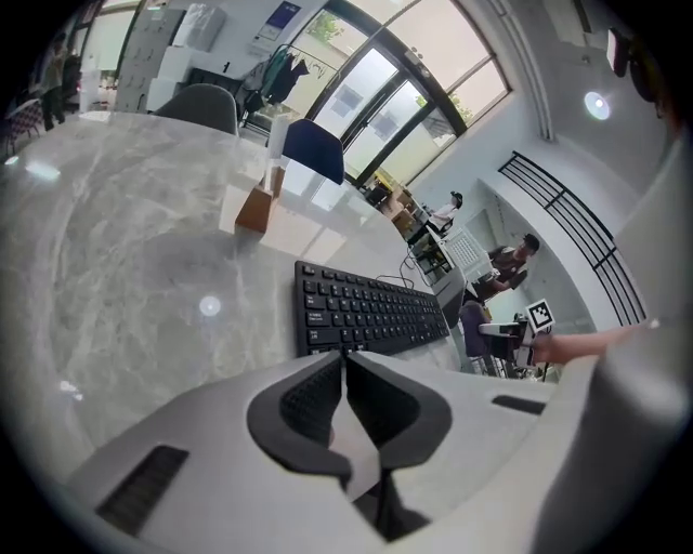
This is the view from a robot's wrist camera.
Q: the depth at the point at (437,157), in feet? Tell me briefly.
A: Along the camera's viewing axis, the point at (437,157) is 9.6 feet out.
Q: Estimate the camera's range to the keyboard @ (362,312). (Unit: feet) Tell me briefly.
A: The distance between the lens and the keyboard @ (362,312) is 0.7 feet.
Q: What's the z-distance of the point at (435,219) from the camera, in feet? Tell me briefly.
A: The distance from the camera to the point at (435,219) is 10.0 feet.
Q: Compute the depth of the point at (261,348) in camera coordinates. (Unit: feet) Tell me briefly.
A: Along the camera's viewing axis, the point at (261,348) is 0.4 feet out.
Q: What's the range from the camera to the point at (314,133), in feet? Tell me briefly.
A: The depth of the point at (314,133) is 2.3 feet.
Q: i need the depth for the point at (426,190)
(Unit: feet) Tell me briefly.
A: In this image, the depth of the point at (426,190) is roughly 10.8 feet.
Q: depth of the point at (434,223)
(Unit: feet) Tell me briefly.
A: The distance between the lens and the point at (434,223) is 10.1 feet.
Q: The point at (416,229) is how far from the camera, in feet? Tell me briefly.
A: Along the camera's viewing axis, the point at (416,229) is 11.3 feet out.
